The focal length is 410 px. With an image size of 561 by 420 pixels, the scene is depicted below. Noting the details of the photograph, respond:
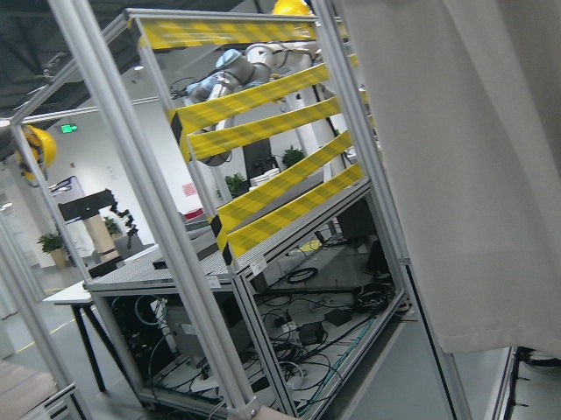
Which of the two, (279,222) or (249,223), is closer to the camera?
(249,223)

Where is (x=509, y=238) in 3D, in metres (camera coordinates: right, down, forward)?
(0.484, 0.057, 0.857)

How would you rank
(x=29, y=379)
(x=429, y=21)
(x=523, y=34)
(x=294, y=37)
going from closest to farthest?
(x=523, y=34) < (x=429, y=21) < (x=29, y=379) < (x=294, y=37)

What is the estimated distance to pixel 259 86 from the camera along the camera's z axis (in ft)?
5.790

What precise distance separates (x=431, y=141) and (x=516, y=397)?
40.96 inches

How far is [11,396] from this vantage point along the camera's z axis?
3.318 ft

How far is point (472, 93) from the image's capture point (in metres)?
0.818

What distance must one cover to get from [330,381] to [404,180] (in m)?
1.252

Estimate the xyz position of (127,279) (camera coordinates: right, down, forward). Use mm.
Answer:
(-734, 326, 1951)

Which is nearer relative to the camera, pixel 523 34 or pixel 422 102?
pixel 523 34

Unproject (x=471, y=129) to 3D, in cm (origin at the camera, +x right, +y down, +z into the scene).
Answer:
(39.6, -17.2, 84.6)

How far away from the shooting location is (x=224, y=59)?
185.7 cm

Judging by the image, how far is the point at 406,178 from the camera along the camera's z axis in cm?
91.4

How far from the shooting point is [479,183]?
868mm

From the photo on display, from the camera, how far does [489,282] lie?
2.992 ft

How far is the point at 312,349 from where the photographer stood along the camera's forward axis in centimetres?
215.5

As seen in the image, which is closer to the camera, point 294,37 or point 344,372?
point 344,372

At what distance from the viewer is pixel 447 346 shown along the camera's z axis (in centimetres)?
98.1

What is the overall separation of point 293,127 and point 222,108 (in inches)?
17.63

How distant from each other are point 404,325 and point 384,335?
0.439ft

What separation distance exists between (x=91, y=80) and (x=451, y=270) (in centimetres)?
82.9

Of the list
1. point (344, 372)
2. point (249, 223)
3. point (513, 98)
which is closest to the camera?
point (513, 98)

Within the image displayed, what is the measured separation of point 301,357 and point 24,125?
1865mm
